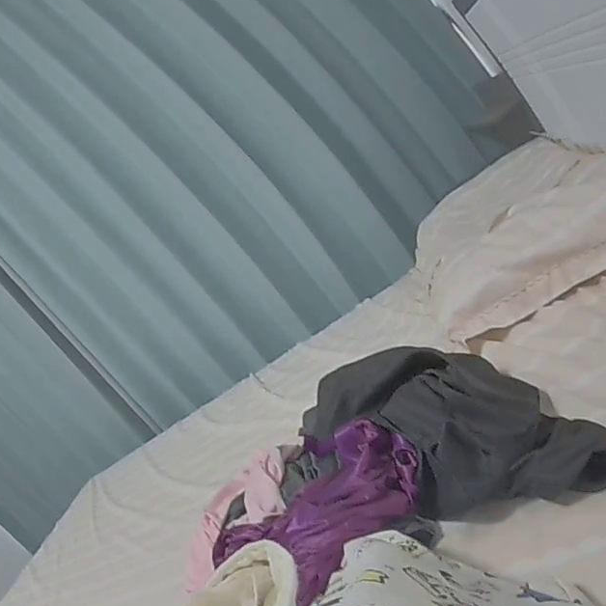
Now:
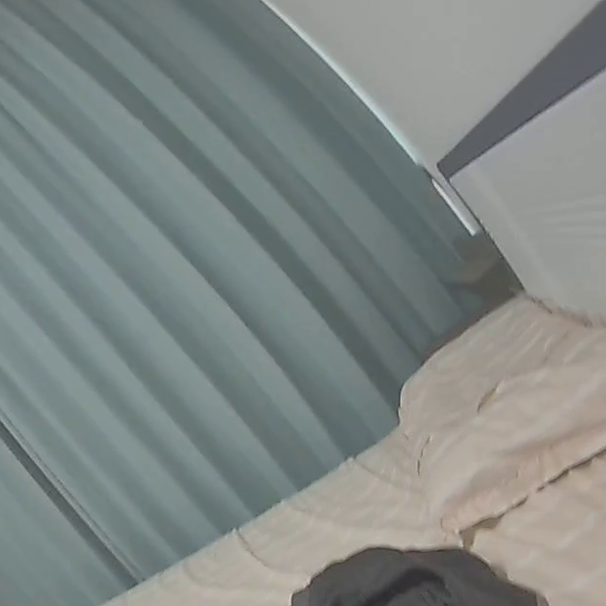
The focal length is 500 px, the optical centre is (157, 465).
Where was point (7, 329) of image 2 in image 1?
[17, 189]
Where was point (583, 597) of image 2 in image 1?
[585, 392]
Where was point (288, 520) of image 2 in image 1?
[304, 358]
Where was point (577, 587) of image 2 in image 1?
[580, 384]
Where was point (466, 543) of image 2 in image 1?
[473, 350]
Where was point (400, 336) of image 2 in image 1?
[421, 183]
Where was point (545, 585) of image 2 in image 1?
[548, 383]
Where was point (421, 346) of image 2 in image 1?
[440, 192]
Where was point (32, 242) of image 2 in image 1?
[38, 98]
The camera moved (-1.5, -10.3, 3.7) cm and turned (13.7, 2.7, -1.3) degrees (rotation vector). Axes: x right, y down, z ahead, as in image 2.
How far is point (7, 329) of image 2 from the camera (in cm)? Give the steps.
Match in image 1: (17, 189)
Lens distortion: too large to triangulate
Depth ≈ 190.1 cm
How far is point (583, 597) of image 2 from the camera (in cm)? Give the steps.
Match in image 1: (585, 392)
Lens distortion: too large to triangulate
Depth ≈ 42.7 cm
